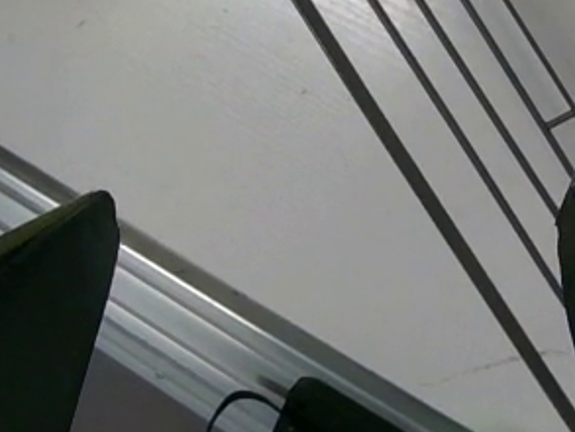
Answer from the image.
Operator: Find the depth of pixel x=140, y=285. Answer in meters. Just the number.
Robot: 0.510
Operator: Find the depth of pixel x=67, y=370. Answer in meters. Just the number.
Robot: 0.134
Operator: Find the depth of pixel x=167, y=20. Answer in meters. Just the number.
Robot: 0.422
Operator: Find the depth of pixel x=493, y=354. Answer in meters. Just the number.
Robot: 0.411
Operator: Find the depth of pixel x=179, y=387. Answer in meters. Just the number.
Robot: 0.532
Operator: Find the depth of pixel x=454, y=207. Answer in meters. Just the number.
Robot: 0.385
